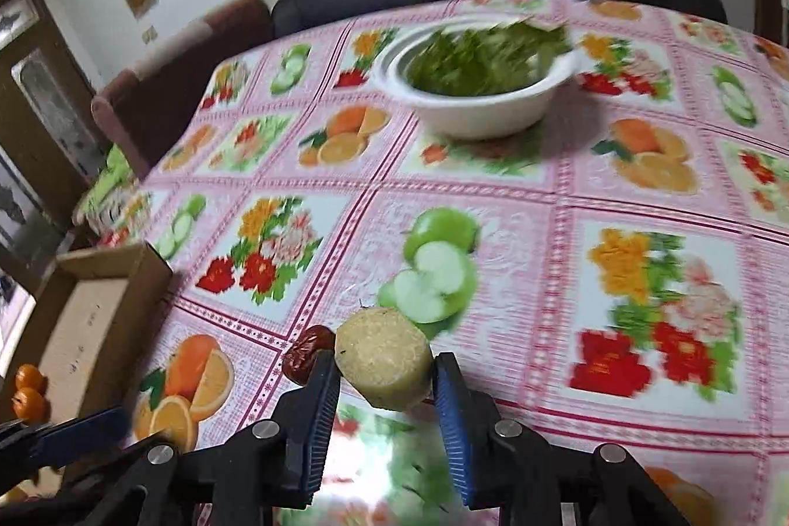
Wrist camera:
> If the arm drove the camera straight at either of the pale yellow round chunk or the green fruit @ column 440, row 224 at the same speed, which would leave less time to stop before impact?
the pale yellow round chunk
> Suppose a robot must pull the box @ column 87, row 329, not push it, so it ends up further off-centre in the image. Which side of the box @ column 87, row 329 should the gripper hold, right or left?
left
